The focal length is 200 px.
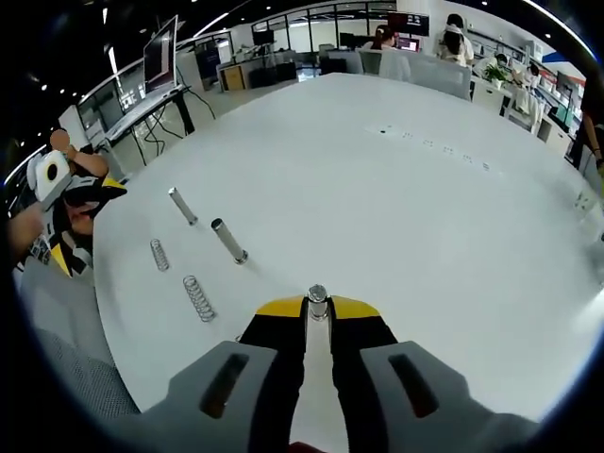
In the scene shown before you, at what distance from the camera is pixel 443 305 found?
5.74 inches

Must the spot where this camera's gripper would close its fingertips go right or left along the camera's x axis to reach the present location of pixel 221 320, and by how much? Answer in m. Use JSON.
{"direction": "left", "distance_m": 0.088}

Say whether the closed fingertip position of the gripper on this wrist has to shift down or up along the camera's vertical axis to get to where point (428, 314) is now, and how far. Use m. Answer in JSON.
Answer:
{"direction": "down", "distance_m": 0.026}

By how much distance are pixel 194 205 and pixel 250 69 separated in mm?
4756

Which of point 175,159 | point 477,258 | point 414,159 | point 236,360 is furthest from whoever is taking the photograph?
point 175,159

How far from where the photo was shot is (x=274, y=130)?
17.84 inches

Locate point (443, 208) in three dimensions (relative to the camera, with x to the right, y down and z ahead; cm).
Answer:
(18.3, -1.4, 23.1)

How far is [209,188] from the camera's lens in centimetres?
30.9

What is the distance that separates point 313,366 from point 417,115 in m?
0.668

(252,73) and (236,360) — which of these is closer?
(236,360)

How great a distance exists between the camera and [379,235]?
212 mm

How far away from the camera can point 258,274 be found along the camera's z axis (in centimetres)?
19.3

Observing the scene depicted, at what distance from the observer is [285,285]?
182mm

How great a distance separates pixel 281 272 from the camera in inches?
7.59

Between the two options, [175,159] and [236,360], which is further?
[175,159]

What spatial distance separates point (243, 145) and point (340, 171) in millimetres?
240

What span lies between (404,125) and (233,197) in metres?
0.449

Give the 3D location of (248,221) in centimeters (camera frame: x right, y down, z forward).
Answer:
(-7.8, 0.4, 24.7)

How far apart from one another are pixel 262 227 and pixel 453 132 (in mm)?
563

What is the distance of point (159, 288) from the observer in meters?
0.182

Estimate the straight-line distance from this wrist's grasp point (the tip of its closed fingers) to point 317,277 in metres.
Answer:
0.060

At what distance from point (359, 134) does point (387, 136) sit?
6.4 cm

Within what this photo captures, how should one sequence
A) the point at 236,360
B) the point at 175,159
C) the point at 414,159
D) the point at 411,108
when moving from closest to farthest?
the point at 236,360, the point at 414,159, the point at 175,159, the point at 411,108

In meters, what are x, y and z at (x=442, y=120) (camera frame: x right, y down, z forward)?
(0.430, -0.318, 0.488)

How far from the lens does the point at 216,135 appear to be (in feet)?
1.599

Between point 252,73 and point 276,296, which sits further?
point 252,73

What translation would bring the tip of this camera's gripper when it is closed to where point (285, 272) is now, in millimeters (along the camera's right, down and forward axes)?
(-28, -8, 67)
